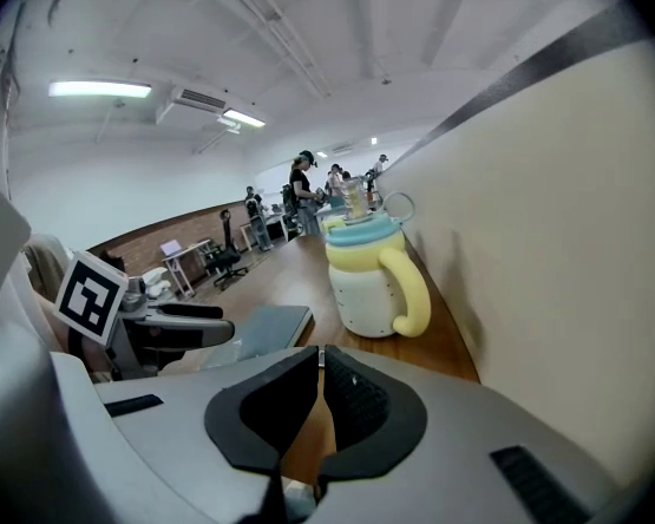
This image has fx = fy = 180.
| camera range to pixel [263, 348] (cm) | 25.1 |
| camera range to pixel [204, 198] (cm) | 332.3 |
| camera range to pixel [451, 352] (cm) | 18.2 |
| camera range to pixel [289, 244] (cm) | 92.0 |
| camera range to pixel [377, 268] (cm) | 19.8 |
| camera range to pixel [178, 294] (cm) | 272.1 |
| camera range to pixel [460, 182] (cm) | 15.9 |
